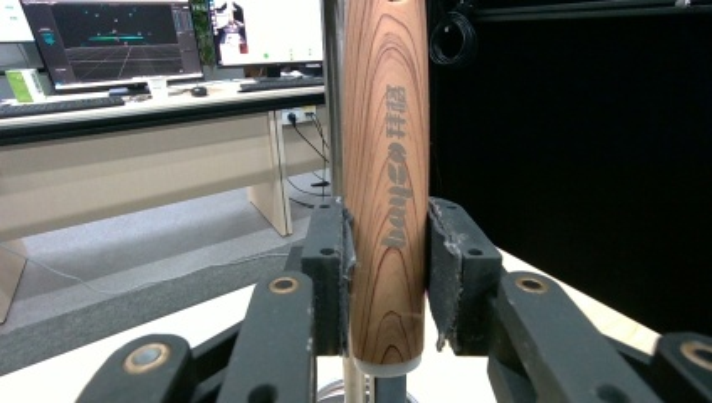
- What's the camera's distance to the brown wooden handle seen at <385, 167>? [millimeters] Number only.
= 93
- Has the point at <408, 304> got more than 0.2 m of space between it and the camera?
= nope
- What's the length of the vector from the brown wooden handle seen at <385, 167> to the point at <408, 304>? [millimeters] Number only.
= 37
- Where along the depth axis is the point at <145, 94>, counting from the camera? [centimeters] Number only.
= 151.7
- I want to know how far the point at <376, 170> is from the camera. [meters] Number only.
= 0.094
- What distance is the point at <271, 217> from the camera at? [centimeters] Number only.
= 203.5
